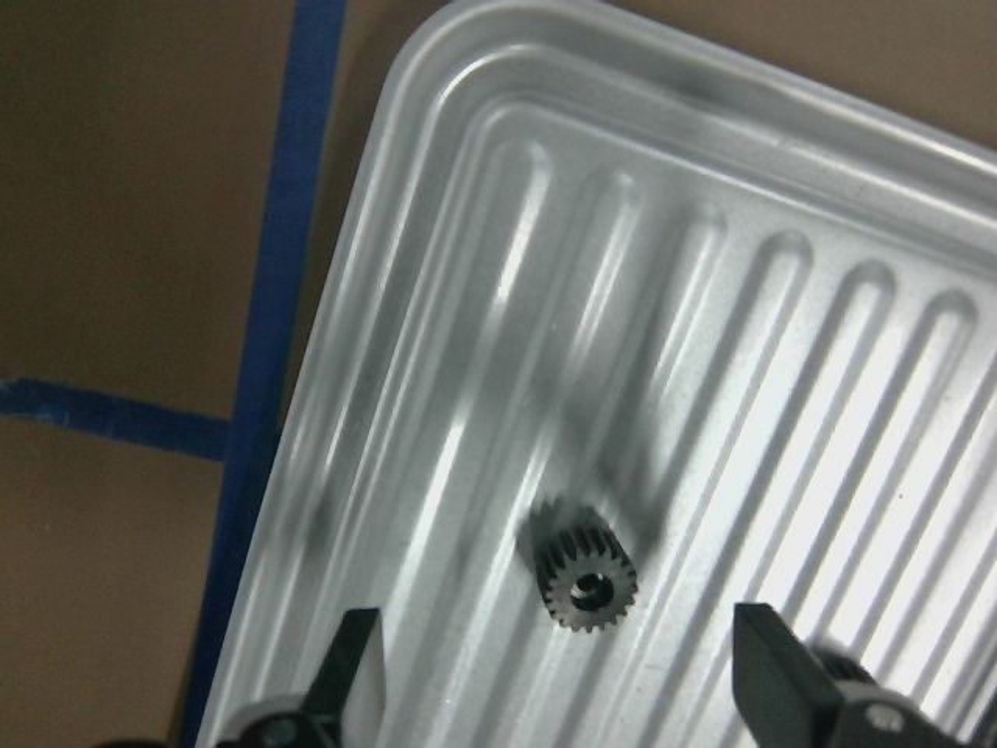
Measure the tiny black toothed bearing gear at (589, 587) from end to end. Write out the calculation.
Physical span ≈ 2.2 cm
Edge pixels: (570, 529), (602, 625)
Span in the image = √((602 - 570)² + (625 - 529)²) = 101 px
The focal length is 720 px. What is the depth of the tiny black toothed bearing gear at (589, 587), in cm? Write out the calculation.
Distance from the camera = focal length × physical span / span in the image = 720 × 2.2 / 101 = 15.7 cm
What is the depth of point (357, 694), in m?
0.13
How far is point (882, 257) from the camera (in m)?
0.16
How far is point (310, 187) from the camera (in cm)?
15.4
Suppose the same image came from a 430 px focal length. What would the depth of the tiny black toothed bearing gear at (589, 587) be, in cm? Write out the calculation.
Distance from the camera = focal length × physical span / span in the image = 430 × 2.2 / 101 = 9.4 cm
